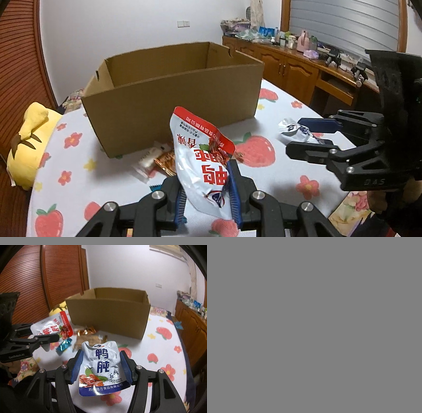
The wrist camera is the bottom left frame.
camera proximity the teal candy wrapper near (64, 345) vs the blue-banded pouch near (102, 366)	blue-banded pouch
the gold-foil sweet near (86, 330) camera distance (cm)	28.0
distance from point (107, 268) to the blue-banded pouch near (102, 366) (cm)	230.5
